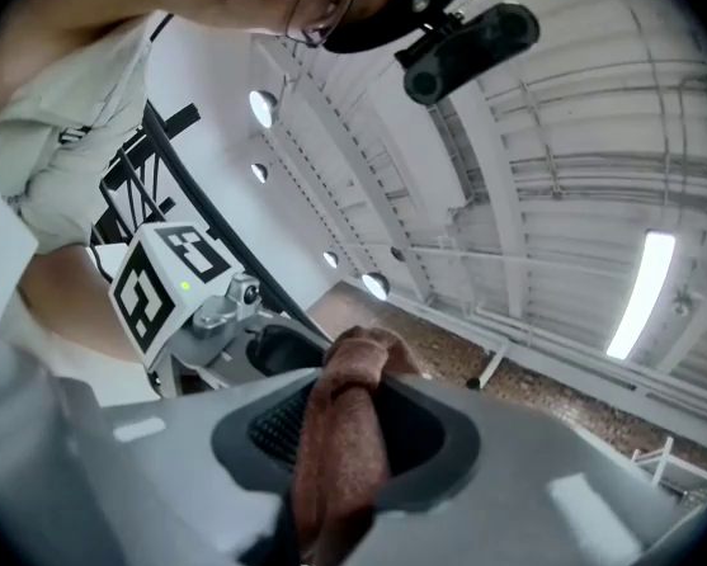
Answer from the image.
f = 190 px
Query: Give me the direct distance from the point at [401, 154] to the point at [510, 385].
1: 10.1 feet 2: 6.5 feet
Result: 1
Query: From where the camera sits, does the point at [300, 185] lie nearer than the point at [515, 188]?
1: Yes 2: No
Result: 2
Query: Compare the depth of the point at [404, 107] and the point at [482, 230]. Which is farther?
1: the point at [404, 107] 2: the point at [482, 230]
Result: 2
Query: distance from camera to the point at [477, 202]?
1: 4.2 feet 2: 5.9 feet 3: 3.0 feet
Result: 2
Query: Need depth of the point at [401, 154] from the camera.
1: 6.2 feet 2: 18.2 feet 3: 10.6 feet
Result: 1
